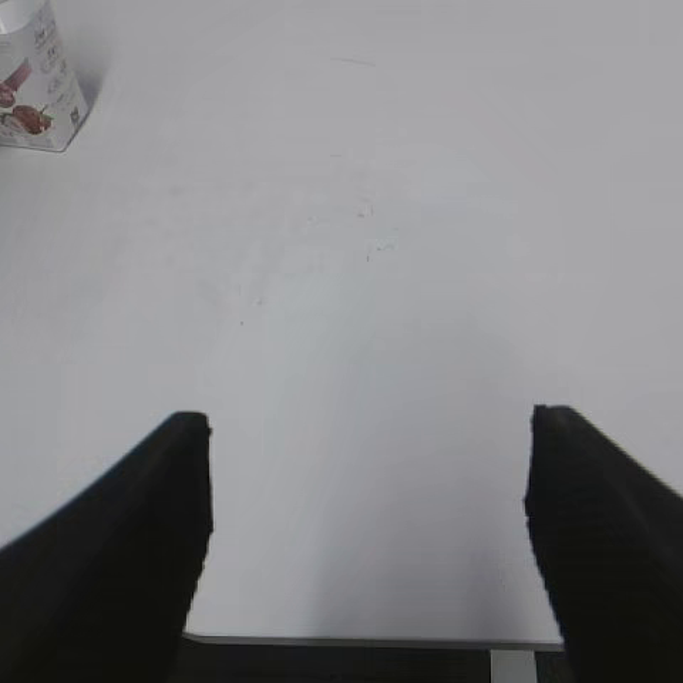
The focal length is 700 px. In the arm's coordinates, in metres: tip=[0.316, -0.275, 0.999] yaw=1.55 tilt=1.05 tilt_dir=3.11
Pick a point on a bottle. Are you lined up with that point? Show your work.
Bottle: pixel (22, 84)
Where the gripper would land if lowered vertically: below the image
Gap right in the image: about -0.213 m
Gap up in the image: about 0.335 m
Image right, in the arm's axes = (cos(yaw), sin(yaw)) = (cos(1.55), sin(1.55)) = (0.021, 1.000)
Image up, in the arm's axes = (-sin(yaw), cos(yaw)) = (-1.000, 0.021)
Move = gap right * image right + gap up * image up = -0.213 * (0.021, 1.000) + 0.335 * (-1.000, 0.021) = (-0.339, -0.206) m
Target = tip + move = (0.316, -0.275) + (-0.339, -0.206) = (-0.023, -0.481) m
Length of the move = sqrt((-0.339)^2 + (-0.206)^2) = 0.397 m
Lined up (within 0.02 m)? 0.397 >= 0.02, so no
